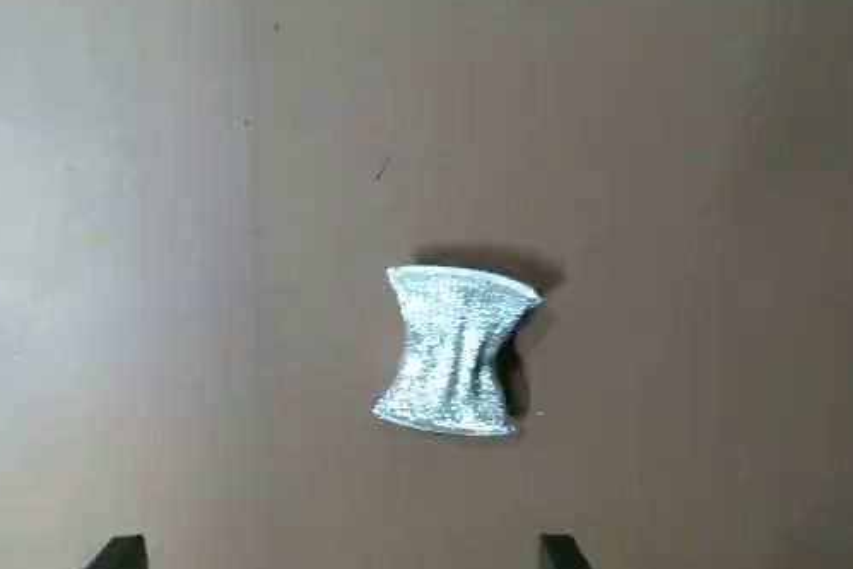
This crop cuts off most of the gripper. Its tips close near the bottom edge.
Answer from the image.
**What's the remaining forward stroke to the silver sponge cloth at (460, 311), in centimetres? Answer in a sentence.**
The fingertips would draw level with the silver sponge cloth at (460, 311) after a forward move of 24.9 centimetres.

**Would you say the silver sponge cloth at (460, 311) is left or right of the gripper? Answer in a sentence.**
Relative to my fingers, the silver sponge cloth at (460, 311) is on my right.

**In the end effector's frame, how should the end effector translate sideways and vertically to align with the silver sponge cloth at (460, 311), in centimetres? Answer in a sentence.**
To center the silver sponge cloth at (460, 311) on the tool axis, the gripper moves 5.3 centimetres right and 2.5 centimetres up.

